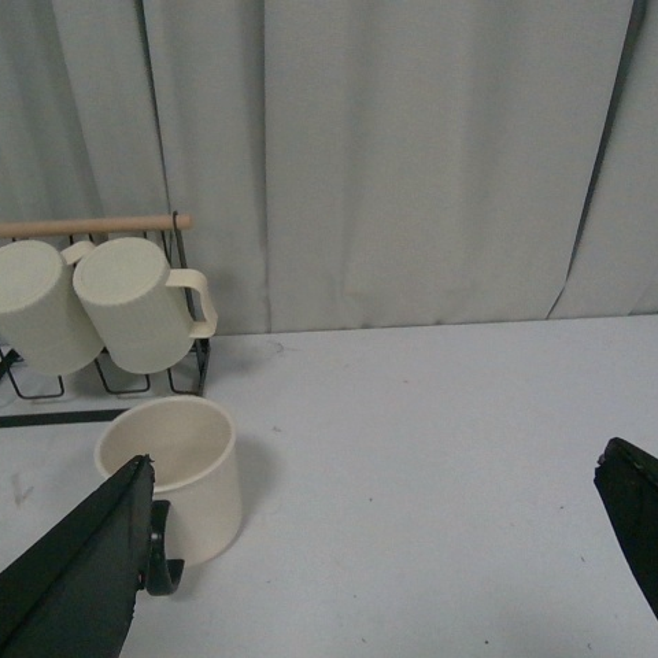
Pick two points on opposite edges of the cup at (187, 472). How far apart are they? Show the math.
Actual span ≈ 11.7 cm
Opposite edges: (136, 407), (236, 534)
Span in the image = √((236 − 136)² + (534 − 407)²) = 162 px
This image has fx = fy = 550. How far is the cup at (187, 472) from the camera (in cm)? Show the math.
Depth = focal length × actual span / span in the image = 550 × 11.7 / 162 = 39.7 cm
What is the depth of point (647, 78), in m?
0.48
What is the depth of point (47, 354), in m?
0.46
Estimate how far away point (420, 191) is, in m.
0.54
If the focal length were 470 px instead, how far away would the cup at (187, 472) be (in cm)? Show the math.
Depth = focal length × actual span / span in the image = 470 × 11.7 / 162 = 33.9 cm
